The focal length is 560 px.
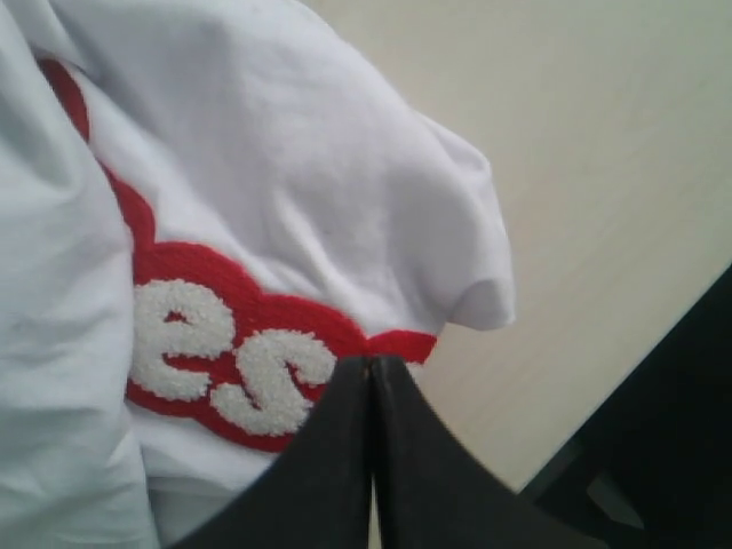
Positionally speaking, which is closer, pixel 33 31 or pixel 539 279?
pixel 33 31

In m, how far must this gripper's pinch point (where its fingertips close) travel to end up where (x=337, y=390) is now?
0.023

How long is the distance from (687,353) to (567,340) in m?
0.052

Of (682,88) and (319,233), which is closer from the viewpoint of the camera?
(319,233)

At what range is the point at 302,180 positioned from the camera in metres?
0.137

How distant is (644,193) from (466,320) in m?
0.122

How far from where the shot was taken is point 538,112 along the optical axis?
22.9 cm

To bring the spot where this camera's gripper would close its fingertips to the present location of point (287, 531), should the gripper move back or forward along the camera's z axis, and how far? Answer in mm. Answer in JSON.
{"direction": "back", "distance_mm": 59}

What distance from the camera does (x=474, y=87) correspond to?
0.227 meters

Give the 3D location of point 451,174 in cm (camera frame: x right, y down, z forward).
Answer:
(2.2, -1.8, 13.9)

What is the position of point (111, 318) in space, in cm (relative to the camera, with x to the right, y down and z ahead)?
(-6.0, 1.7, 13.5)

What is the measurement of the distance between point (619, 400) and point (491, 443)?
0.059 metres

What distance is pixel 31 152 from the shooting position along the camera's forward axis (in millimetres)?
111

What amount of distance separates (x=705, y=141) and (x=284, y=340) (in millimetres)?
193

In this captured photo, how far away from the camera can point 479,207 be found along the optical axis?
0.467 feet

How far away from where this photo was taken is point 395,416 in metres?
0.090

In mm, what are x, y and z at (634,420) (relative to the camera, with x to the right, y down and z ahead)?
(119, 75, 250)

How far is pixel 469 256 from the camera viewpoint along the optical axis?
0.146 meters

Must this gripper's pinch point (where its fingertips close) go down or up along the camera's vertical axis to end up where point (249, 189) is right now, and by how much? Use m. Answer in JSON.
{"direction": "up", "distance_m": 0.047}

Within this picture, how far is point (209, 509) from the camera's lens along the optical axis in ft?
0.605

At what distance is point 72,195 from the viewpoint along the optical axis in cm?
11.6

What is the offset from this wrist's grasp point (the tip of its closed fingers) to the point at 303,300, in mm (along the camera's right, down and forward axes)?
(-17, -19, 25)

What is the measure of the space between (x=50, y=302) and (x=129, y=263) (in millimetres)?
21

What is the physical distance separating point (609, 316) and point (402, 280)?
132 mm

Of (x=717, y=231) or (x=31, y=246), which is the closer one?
(x=31, y=246)
